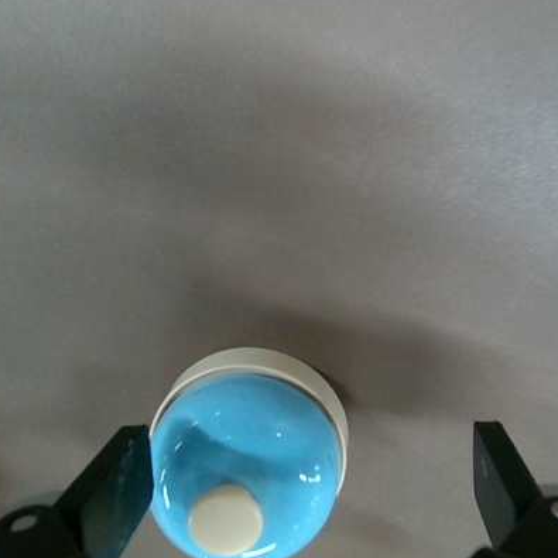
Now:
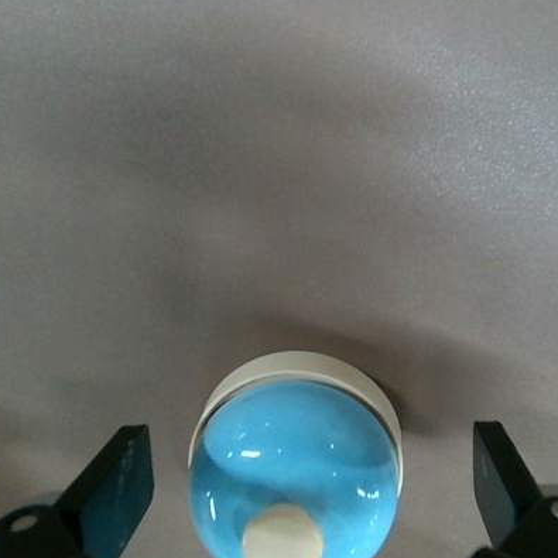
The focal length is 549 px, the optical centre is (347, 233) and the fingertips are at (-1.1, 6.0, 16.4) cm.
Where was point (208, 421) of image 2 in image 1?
[165, 411]
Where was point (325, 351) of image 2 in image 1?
[283, 345]
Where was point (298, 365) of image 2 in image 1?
[249, 359]
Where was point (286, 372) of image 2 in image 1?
[236, 366]
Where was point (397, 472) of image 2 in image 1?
[339, 458]
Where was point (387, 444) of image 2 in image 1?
[329, 432]
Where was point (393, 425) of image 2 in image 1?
[336, 414]
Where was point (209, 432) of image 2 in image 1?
[165, 421]
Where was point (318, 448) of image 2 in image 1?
[262, 435]
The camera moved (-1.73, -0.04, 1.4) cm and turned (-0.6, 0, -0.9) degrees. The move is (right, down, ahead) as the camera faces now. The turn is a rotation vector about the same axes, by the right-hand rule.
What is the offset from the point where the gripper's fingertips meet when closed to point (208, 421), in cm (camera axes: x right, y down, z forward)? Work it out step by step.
In image 1: (165, 411)
Lens distortion: small
Without the rotation = (165, 411) rotated by (0.6, 0, 0.9) degrees = (163, 402)
Parallax in x = 163 − 208 = -45 px
Pixels from centre = 163 − 347 = -184 px
Depth = (focal length × move right − pixels from centre × move ahead) / parallax = (549 × (-1.73) − (-184) × 1.4) / (-45) = (-949.77 − (-257.6)) / (-45) = -692.17 / (-45) = 15.4 cm
Right of the camera = (x − centre x) × depth / focal length = (208 − 347) × 15.4 / 549 = -3.9 cm
Down from the camera = (y − centre y) × depth / focal length = (421 − 233) × 15.4 / 549 = 5.3 cm
Offset = (right, down, depth) − fingertips = (-3.9, 5.3, 15.4) − (-1.1, 6.0, 16.4) = (-2.8, -0.7, -1.0) cm
Between the fingers? maybe
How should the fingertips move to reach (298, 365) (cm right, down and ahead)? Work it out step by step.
In image 1: (249, 359)
Lens distortion: small
Without the rotation = (249, 359) rotated by (0.6, 0, 0.9) degrees = (247, 351)
Parallax in x = 247 − 298 = -51 px
Pixels from centre = 247 − 347 = -100 px
Depth = (focal length × move right − pixels from centre × move ahead) / parallax = (549 × (-1.73) − (-100) × 1.4) / (-51) = (-949.77 − (-140)) / (-51) = -809.77 / (-51) = 15.9 cm
Right of the camera = (x − centre x) × depth / focal length = (298 − 347) × 15.9 / 549 = -1.4 cm
Down from the camera = (y − centre y) × depth / focal length = (365 − 233) × 15.9 / 549 = 3.8 cm
Offset = (right, down, depth) − fingertips = (-1.4, 3.8, 15.9) − (-1.1, 6.0, 16.4) = (-0.3, -2.2, -0.5) cm
Between the fingers? no
